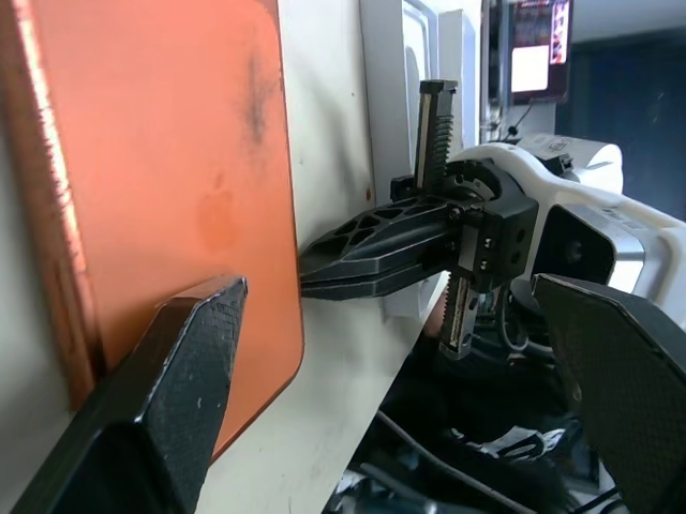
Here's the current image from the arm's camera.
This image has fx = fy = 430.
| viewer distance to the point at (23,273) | 68 mm. |
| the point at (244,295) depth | 87 mm. |
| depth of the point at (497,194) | 170 mm. |
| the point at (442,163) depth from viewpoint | 181 mm. |
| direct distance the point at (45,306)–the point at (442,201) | 139 mm. |
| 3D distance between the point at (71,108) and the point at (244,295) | 44 mm. |
